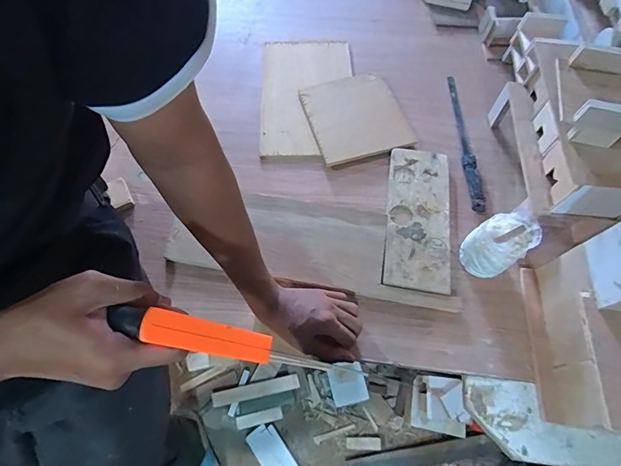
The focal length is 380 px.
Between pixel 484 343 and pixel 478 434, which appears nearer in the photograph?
pixel 484 343

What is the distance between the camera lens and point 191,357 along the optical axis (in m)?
1.219

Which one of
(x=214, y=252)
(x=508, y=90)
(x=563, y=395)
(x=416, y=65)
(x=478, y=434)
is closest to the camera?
(x=214, y=252)

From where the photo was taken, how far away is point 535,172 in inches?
22.09

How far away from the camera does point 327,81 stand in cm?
72.1

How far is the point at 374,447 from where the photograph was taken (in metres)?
1.148

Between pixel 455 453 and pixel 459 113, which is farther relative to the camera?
pixel 455 453

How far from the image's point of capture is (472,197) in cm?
62.8

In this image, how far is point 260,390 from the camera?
3.803 ft

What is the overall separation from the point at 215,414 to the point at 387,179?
36.57 inches

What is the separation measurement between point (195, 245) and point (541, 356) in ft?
1.637

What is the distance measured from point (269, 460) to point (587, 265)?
3.197 ft

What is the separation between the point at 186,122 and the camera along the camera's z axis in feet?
0.957

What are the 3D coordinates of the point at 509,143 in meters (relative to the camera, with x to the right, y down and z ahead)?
(0.346, -0.160, 0.686)

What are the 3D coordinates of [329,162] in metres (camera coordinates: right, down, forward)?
(0.030, -0.123, 0.654)

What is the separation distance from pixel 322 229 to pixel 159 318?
0.370m

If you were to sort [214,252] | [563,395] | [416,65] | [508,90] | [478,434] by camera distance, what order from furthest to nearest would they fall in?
[478,434] > [416,65] > [508,90] > [563,395] > [214,252]

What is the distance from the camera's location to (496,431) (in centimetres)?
51.3

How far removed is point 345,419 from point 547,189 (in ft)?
2.922

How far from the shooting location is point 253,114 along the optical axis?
70.5 cm

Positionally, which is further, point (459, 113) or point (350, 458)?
point (350, 458)

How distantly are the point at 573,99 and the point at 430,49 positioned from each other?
0.372m

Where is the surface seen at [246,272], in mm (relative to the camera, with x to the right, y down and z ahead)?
(-74, 43, 434)
